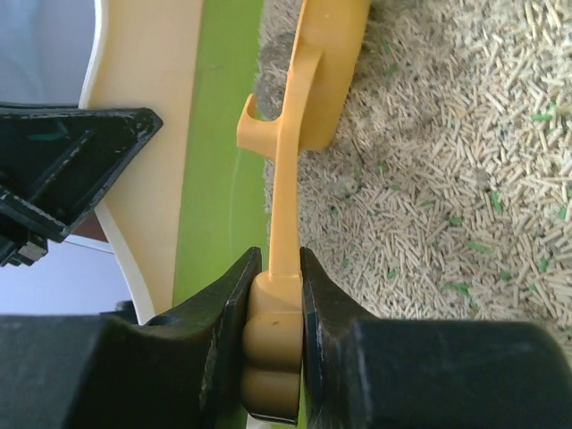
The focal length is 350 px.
> depth from camera for the scoop near (331,71)
(Unit: centimetres) No need to be exact. Write numbers in words.
seventeen centimetres
> Could you estimate how far point (286,273) is from the camera in centimetres? No need to be exact. Write numbers in words.
eleven centimetres
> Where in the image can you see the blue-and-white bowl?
can't see any blue-and-white bowl
> hey which is further back, point (284,52) or point (452,237)
point (284,52)
